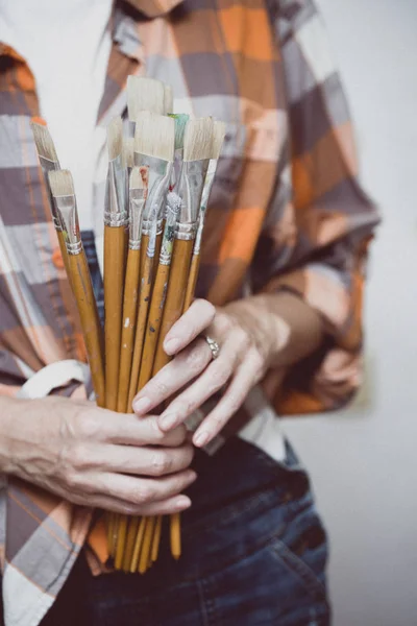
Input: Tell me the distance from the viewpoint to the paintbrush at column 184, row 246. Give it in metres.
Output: Approx. 0.607 m
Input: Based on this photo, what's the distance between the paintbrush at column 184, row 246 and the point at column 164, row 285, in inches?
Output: Approx. 1.1 in
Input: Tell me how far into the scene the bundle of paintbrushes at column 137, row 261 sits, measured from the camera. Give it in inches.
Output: Approx. 23.8 in
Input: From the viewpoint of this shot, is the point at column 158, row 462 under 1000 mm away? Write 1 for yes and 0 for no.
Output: 1
